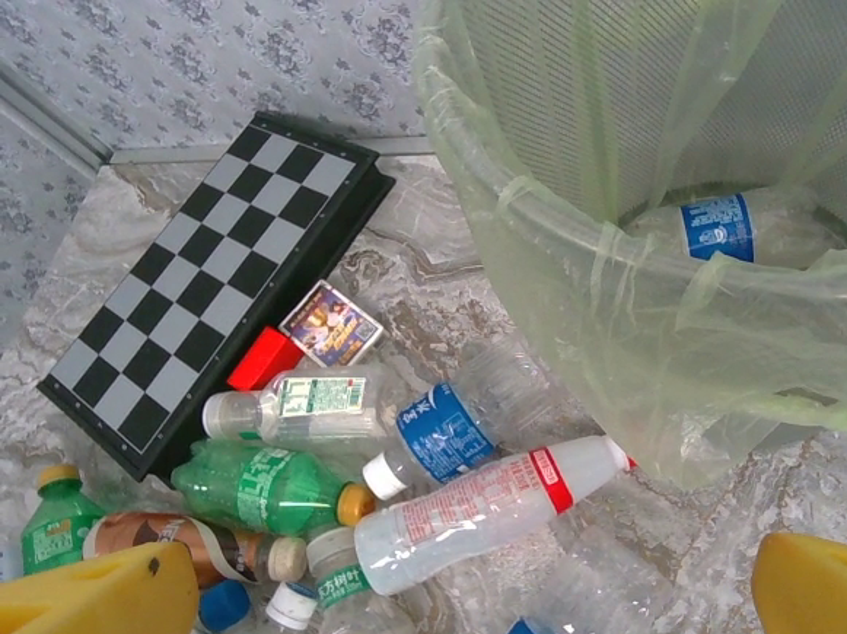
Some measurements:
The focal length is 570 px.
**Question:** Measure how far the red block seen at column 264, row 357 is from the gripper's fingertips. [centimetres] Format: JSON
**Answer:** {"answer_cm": 43.7}

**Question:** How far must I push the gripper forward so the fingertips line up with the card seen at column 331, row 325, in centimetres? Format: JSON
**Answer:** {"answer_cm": 39.2}

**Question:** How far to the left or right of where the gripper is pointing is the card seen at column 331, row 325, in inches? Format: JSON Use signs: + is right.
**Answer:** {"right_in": -4.7}

